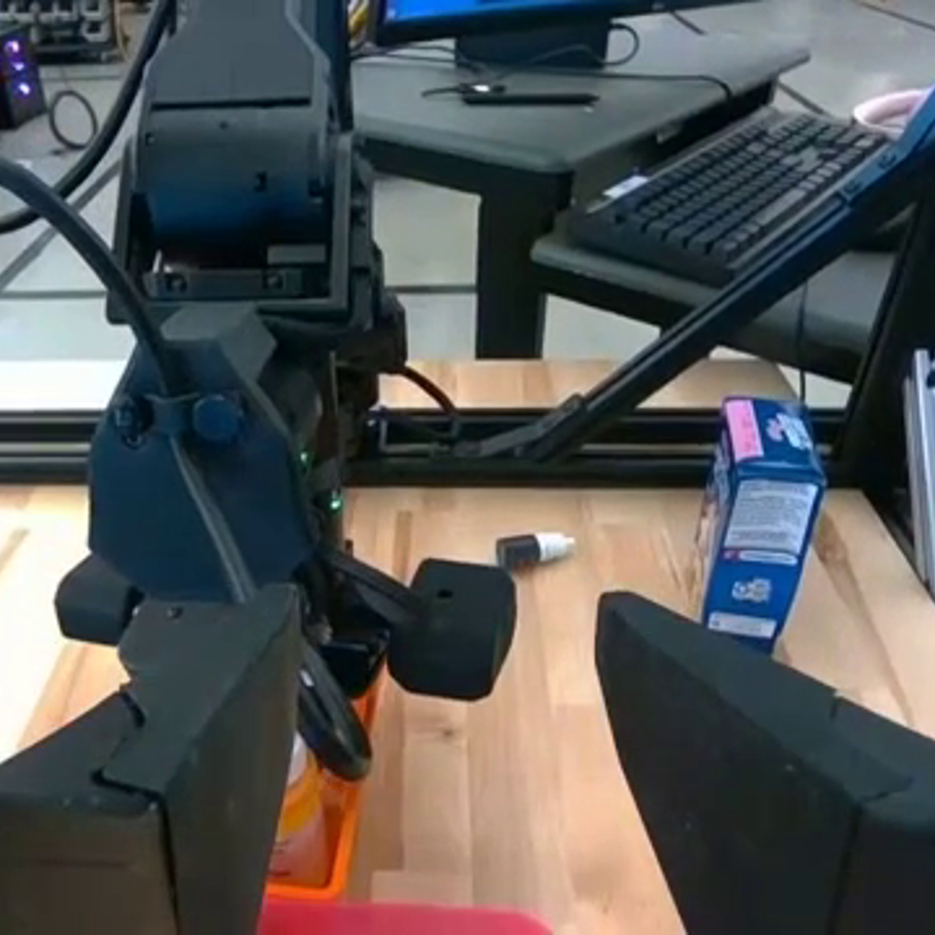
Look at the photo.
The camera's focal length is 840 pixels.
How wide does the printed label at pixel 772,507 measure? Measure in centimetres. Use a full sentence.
The physical width of the printed label at pixel 772,507 comes out to 3.5 cm.

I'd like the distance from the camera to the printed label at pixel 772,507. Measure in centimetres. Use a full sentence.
As far as I can tell, the printed label at pixel 772,507 is 40.5 cm from the camera.

